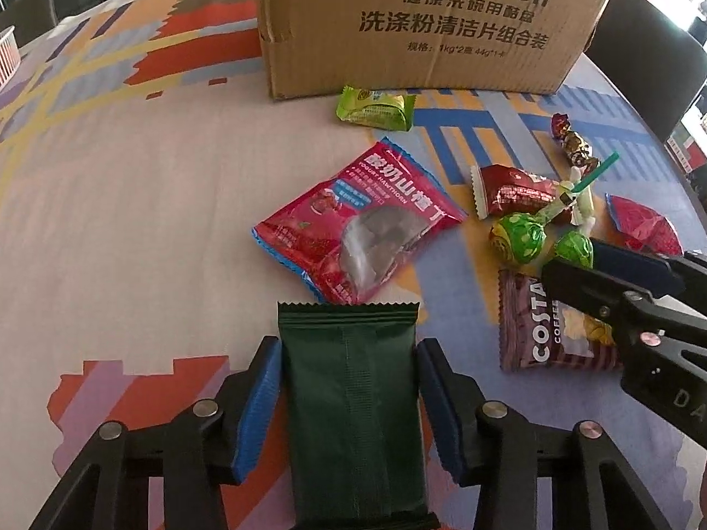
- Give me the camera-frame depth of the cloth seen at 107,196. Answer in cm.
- 15.3 centimetres
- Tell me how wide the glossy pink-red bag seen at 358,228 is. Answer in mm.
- 48 millimetres
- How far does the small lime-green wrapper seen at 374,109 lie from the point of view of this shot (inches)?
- 6.8 inches
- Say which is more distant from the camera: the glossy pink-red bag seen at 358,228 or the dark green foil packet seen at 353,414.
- The glossy pink-red bag
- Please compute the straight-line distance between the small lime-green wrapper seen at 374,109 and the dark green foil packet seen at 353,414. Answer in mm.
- 152 millimetres
